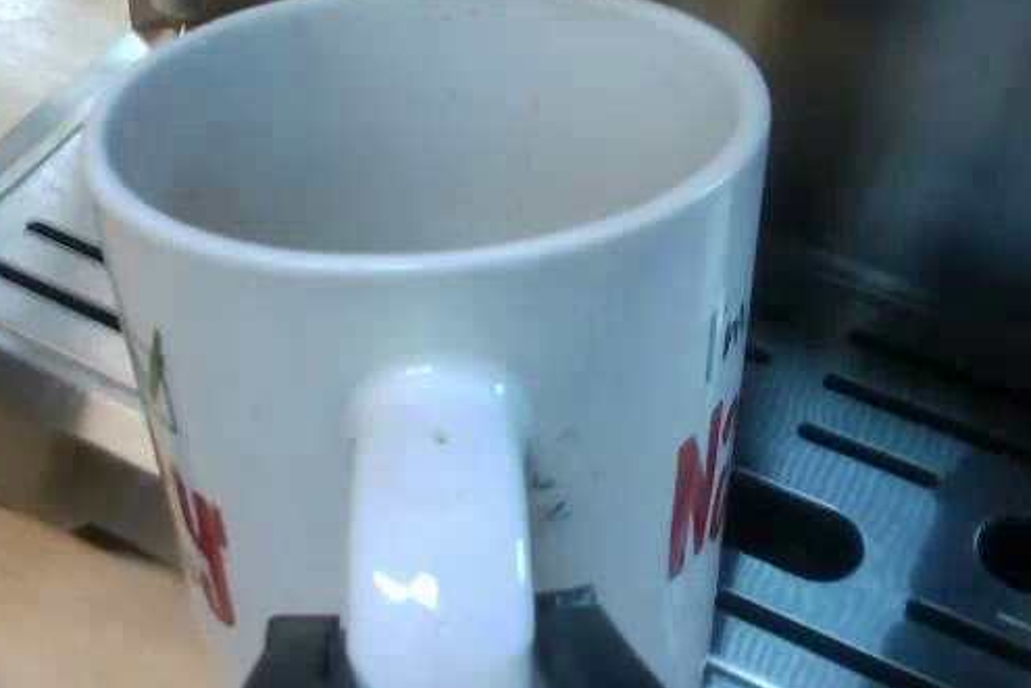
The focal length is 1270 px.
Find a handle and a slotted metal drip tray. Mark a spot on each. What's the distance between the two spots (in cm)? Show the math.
Handle: pixel (438, 553), depth: about 10.7 cm
Slotted metal drip tray: pixel (907, 493), depth: about 26.4 cm
Offset across the image: about 9.8 cm
Depth offset = 26.4 - 10.7 = 15.7 cm
Distance = sqrt(offset across the image^2 + depth offset^2) = sqrt(9.8^2 + 15.7^2) = 18.5 cm
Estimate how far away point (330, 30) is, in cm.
17.8
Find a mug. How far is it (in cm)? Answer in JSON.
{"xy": [425, 201], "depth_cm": 19.5}
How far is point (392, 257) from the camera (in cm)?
12.3
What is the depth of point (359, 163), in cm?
19.0
